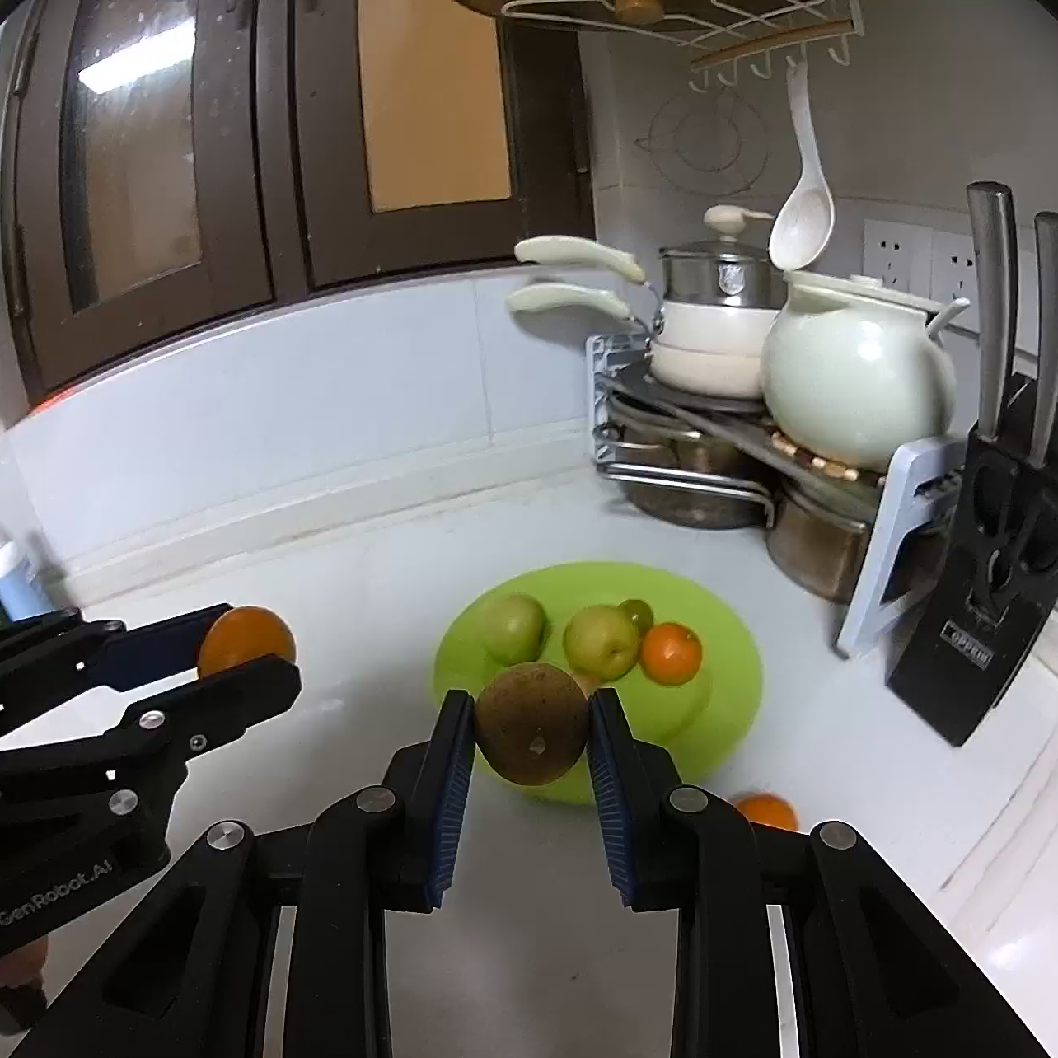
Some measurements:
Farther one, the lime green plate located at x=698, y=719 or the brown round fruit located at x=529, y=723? The lime green plate.
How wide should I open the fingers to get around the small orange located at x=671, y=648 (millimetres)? 40 millimetres.
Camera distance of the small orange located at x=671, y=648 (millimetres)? 309 millimetres.
